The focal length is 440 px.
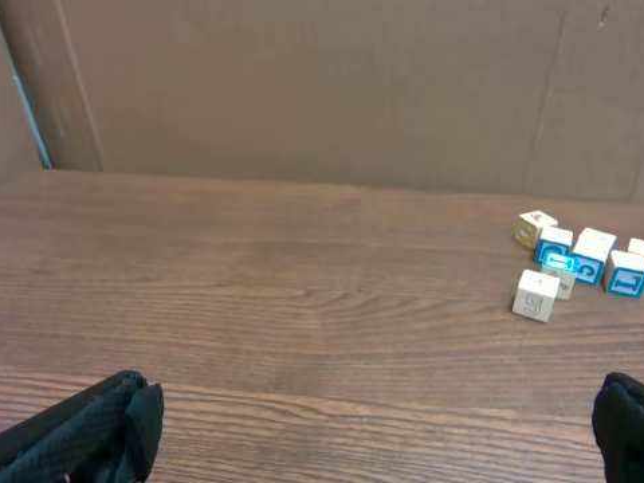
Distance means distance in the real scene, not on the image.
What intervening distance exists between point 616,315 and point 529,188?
270 millimetres

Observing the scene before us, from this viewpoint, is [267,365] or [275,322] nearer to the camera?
[267,365]

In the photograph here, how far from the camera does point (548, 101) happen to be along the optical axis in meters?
0.521

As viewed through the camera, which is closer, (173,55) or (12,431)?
(12,431)

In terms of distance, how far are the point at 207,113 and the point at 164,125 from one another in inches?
2.87

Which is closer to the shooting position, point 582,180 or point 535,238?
point 535,238

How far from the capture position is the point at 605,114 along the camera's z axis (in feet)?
1.684

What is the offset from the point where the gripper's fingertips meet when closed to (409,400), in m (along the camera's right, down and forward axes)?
(0.051, 0.073, 0.193)

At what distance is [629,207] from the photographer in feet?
1.759

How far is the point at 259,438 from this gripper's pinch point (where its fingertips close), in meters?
0.201

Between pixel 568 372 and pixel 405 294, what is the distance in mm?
145

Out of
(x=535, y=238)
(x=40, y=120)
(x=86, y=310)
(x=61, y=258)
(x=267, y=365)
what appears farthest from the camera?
(x=40, y=120)

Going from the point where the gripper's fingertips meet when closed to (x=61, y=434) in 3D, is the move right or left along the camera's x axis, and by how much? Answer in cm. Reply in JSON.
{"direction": "left", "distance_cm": 5.1}

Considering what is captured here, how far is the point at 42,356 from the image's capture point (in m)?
0.342

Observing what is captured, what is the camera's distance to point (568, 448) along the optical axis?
24.9cm

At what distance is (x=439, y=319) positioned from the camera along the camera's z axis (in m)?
0.357

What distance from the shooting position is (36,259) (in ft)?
1.527

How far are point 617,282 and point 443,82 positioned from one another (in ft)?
1.024

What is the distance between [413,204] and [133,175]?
1.351 feet

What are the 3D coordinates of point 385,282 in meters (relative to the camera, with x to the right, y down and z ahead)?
(0.061, 0.039, 0.409)

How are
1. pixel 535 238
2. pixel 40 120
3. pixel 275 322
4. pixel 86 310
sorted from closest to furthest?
1. pixel 275 322
2. pixel 86 310
3. pixel 535 238
4. pixel 40 120

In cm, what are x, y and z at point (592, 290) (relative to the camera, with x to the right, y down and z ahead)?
(25.3, 4.6, 38.4)

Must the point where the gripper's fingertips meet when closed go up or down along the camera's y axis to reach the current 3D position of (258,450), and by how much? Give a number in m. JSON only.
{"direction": "down", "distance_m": 0.090}

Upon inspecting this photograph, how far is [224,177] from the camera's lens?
67.6 centimetres

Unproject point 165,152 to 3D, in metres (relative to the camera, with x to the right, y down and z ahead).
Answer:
(-0.232, -0.134, 0.677)

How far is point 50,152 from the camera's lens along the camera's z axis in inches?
28.64

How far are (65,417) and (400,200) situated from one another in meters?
0.516
